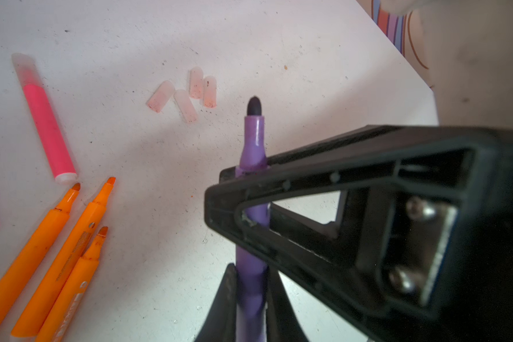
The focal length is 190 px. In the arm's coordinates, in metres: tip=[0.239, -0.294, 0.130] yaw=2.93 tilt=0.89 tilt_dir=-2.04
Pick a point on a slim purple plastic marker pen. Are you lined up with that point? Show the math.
Slim purple plastic marker pen: at (252, 268)
Going straight down, the gripper lands at: (247, 277)
Error right in the image ≈ -0.003 m
Error up in the image ≈ 0.005 m
Image right, in the arm's axes = (cos(yaw), sin(yaw)) = (cos(2.93), sin(2.93)) = (-0.978, 0.210)
Image up, in the arm's axes = (-sin(yaw), cos(yaw)) = (-0.210, -0.978)
Move = error right × image right + error up × image up = -0.003 × (-0.978, 0.210) + 0.005 × (-0.210, -0.978) = (0.002, -0.006) m
New position = tip + move = (0.239, -0.294) + (0.002, -0.006) = (0.241, -0.300) m
Distance to move = √(0.002² + (-0.006)²) = 0.006 m
Lined up (within 0.02 m)? 0.006 < 0.02, so yes
